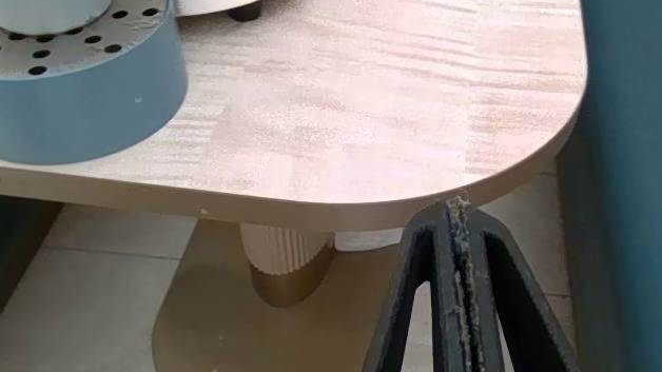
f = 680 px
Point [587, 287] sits 83.2 cm from the camera.
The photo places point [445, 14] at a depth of 39.9 cm.
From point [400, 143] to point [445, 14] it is 10.9 cm.
